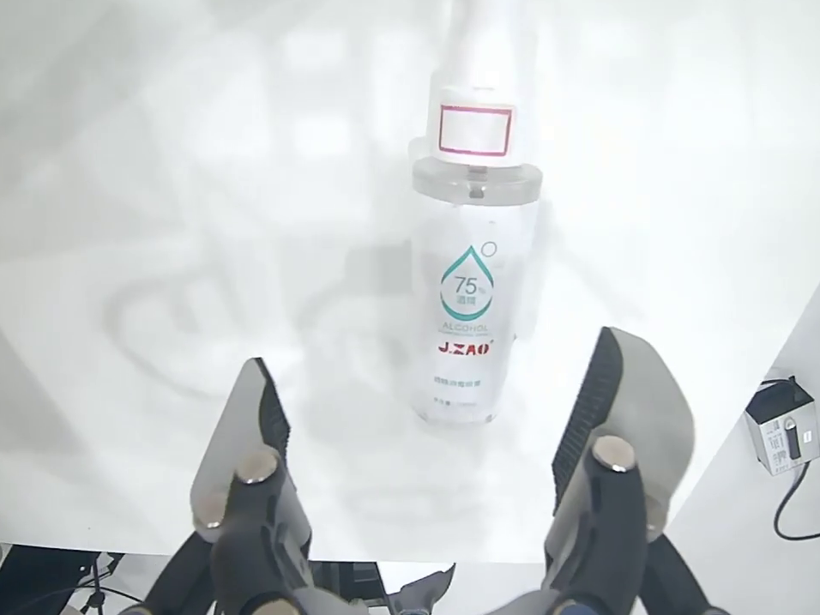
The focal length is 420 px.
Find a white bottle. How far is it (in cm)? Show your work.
Pixel: (479, 191)
Edge pixels: (417, 199), (537, 200)
Apparent span = √((537 − 417)² + (200 − 199)²) = 120 px
True span ≈ 3.6 cm
Distance = focal length × true span / apparent span = 420 × 3.6 / 120 = 12.6 cm
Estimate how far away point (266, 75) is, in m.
0.131
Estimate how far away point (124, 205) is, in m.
0.156
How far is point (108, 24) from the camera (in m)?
0.122
